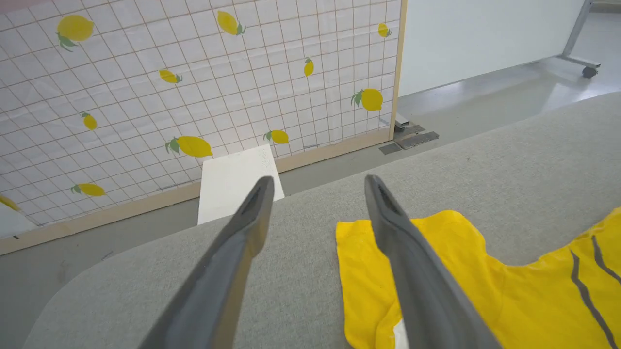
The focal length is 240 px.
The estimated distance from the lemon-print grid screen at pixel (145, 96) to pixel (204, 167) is 9.9 inches.
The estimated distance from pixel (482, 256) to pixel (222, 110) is 26.5 inches.
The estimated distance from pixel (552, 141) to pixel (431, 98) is 36.0 inches.
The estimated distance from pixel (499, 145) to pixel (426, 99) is 36.3 inches.
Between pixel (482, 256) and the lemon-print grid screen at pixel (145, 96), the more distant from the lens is the lemon-print grid screen at pixel (145, 96).
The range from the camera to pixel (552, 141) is 12.8 inches.
